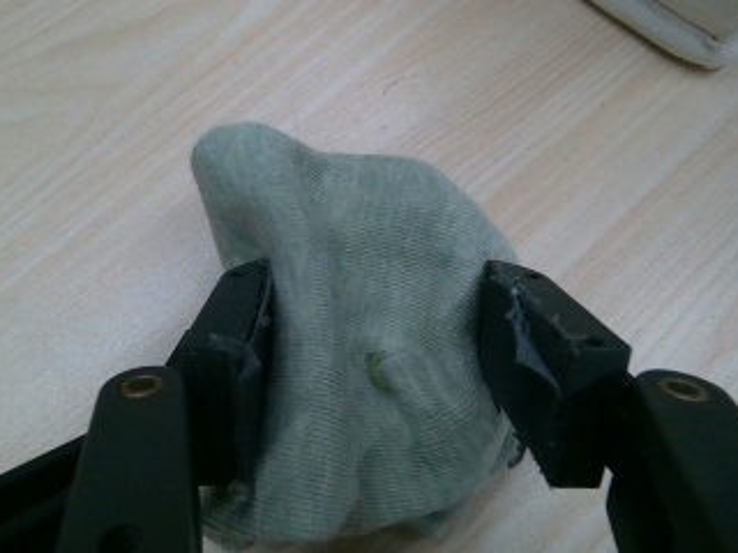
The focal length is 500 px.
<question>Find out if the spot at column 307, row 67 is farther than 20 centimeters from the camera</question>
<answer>No.</answer>
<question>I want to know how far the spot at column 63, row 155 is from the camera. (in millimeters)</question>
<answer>136 millimeters.</answer>
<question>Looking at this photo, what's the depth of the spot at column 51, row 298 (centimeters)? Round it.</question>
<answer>12 centimeters.</answer>
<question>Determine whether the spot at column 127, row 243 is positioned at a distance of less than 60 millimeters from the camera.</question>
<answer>No.</answer>
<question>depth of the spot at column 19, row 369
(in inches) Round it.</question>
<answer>5 inches.</answer>
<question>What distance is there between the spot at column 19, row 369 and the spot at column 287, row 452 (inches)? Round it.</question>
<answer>3 inches.</answer>
